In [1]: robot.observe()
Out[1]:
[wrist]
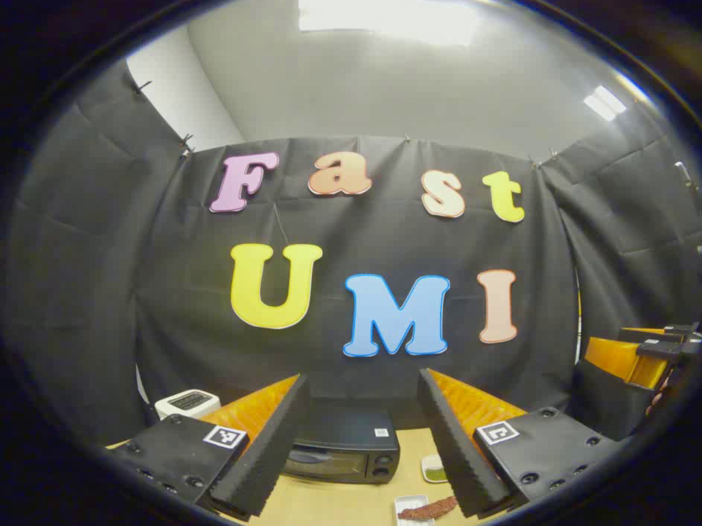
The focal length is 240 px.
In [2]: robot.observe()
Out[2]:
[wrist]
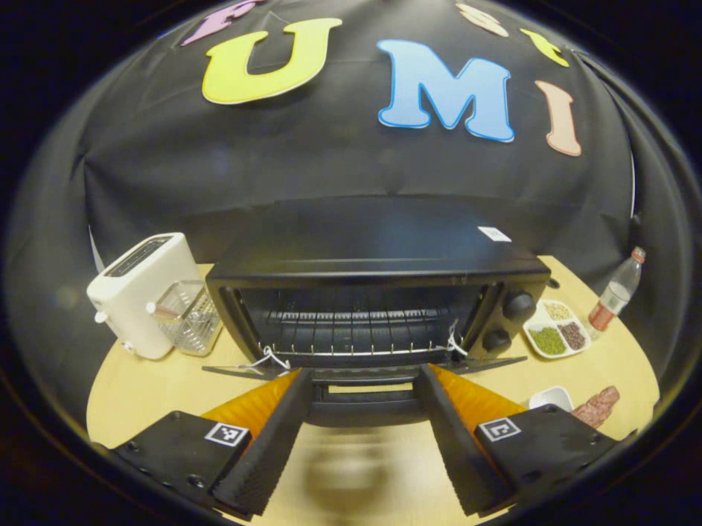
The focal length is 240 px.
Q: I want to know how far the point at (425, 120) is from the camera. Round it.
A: roughly 41 centimeters
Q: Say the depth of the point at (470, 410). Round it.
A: roughly 8 centimeters
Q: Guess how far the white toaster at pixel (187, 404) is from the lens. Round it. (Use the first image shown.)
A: roughly 47 centimeters
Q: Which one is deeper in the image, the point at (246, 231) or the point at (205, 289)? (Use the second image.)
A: the point at (205, 289)
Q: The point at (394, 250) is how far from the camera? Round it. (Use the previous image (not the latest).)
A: roughly 84 centimeters
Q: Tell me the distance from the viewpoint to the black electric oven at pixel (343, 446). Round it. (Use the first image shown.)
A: roughly 37 centimeters
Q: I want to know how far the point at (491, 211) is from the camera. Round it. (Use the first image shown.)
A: roughly 86 centimeters
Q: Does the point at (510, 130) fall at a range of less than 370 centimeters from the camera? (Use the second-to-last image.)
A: yes
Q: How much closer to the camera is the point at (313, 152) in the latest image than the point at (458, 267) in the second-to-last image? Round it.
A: 38 centimeters
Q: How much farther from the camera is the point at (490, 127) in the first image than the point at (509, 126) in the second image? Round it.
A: 136 centimeters
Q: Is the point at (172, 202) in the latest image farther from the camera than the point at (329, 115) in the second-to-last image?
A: no
